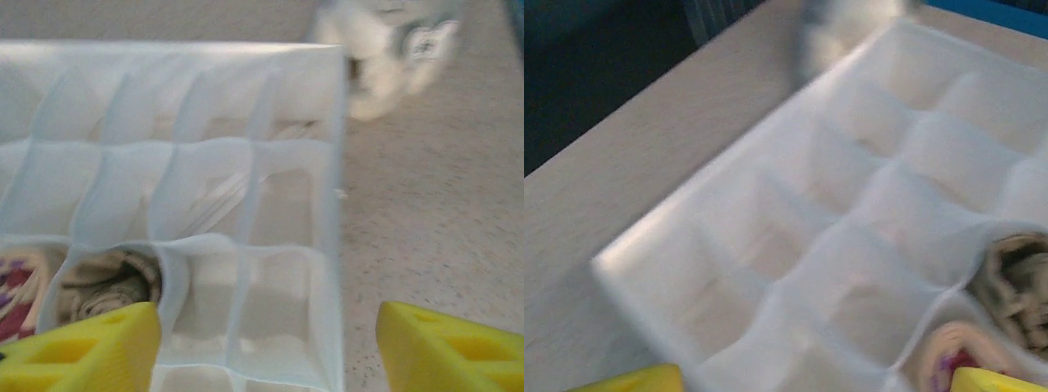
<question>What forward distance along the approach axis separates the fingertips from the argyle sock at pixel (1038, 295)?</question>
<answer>Something like 13.0 centimetres.</answer>
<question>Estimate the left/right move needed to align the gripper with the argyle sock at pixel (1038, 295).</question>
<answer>12.5 centimetres right, more or less.</answer>
